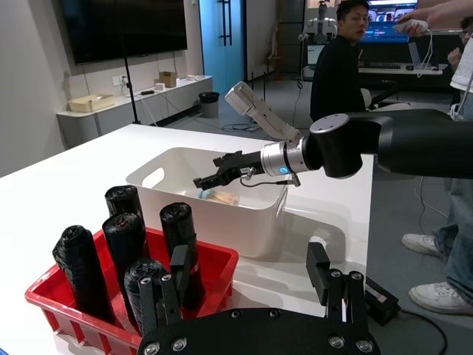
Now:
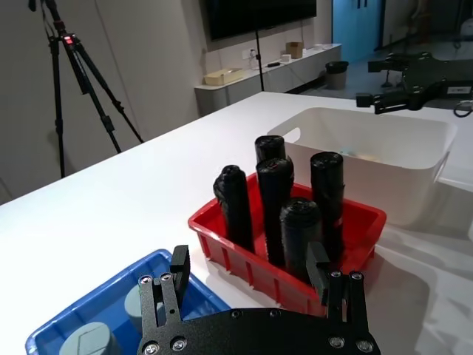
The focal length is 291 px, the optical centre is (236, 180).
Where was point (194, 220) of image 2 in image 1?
[34, 291]
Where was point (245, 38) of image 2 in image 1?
[116, 63]
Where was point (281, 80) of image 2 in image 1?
[155, 108]
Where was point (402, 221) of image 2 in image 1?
[254, 254]
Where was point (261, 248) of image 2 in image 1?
[120, 307]
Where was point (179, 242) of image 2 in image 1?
[19, 317]
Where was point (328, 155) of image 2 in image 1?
[178, 207]
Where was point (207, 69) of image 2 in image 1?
[71, 93]
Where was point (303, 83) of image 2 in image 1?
[178, 111]
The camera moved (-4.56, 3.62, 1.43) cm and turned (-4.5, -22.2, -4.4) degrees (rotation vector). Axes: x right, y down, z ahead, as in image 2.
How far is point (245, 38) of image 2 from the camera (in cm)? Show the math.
Same point in image 1: (116, 63)
Lens distortion: small
Corrected for the turn = (116, 63) rotated by (4.5, 22.2, 4.4) degrees = (243, 41)
Parallax in y = 41 - 38 = 3 px, too small to triangulate
Depth ≈ 330.4 cm
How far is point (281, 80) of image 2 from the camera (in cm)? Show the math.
Same point in image 1: (155, 108)
Lens distortion: small
Corrected for the turn = (155, 108) rotated by (4.5, 22.2, 4.4) degrees = (276, 84)
Parallax in x = 276 - 281 = -5 px, too small to triangulate
Depth ≈ 330.1 cm
